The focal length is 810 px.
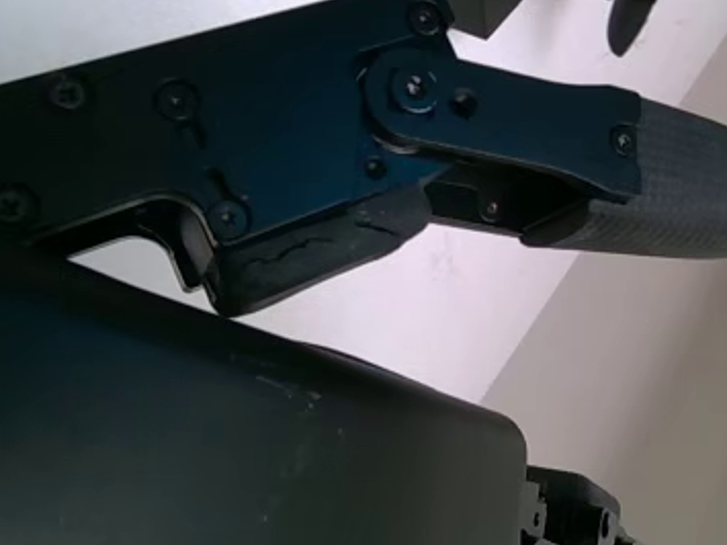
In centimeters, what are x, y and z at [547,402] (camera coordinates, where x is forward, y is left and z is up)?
(72.3, -16.7, -11.7)

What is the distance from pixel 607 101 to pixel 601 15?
0.53 metres

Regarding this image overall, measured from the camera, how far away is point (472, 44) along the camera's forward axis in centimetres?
43.1

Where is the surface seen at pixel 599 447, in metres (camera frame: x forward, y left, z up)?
(0.702, -0.208, -0.155)

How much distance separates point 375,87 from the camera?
8.7 cm

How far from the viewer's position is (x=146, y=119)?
8.0cm

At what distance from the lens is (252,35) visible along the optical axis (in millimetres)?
85

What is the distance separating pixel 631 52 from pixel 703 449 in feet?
1.18

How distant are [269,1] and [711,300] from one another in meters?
0.61

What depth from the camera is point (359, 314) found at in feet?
1.45

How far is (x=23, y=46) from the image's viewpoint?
0.23 metres

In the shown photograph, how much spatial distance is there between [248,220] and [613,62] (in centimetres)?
62.9

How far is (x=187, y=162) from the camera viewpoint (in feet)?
0.27

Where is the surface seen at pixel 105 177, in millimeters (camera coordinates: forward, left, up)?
(79, 24, 9)

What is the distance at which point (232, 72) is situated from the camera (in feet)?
0.28

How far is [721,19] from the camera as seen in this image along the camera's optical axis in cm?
90.7
